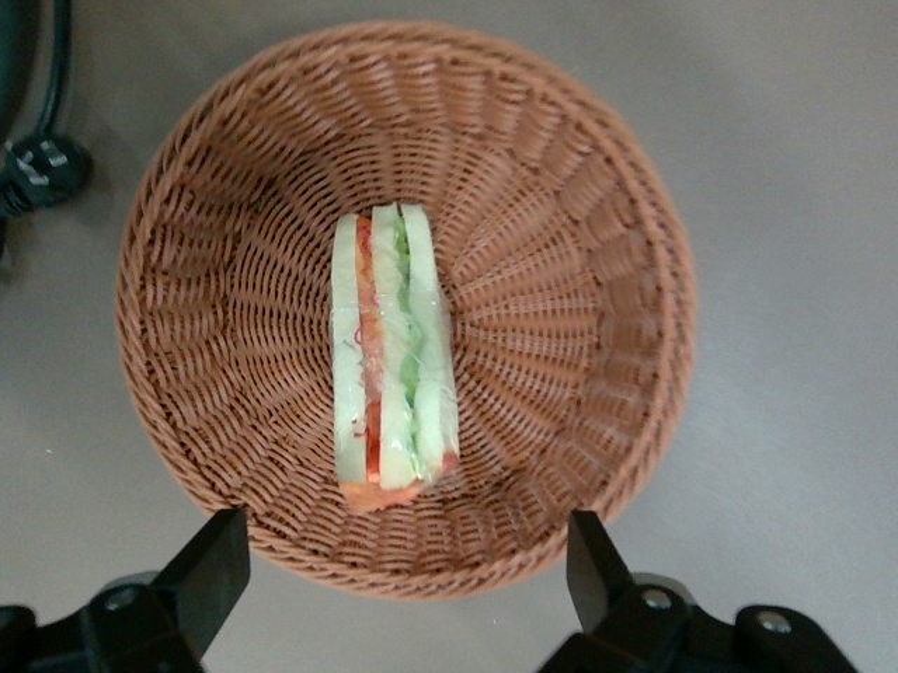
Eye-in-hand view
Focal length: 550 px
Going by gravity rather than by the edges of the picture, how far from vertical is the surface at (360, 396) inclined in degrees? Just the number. 74
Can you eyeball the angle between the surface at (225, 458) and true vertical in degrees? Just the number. 33
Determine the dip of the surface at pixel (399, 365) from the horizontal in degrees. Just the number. 27
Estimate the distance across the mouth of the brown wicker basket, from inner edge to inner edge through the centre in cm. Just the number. 27.3
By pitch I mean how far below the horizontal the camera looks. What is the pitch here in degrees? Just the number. 79
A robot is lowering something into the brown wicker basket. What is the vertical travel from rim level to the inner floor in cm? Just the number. 4.7
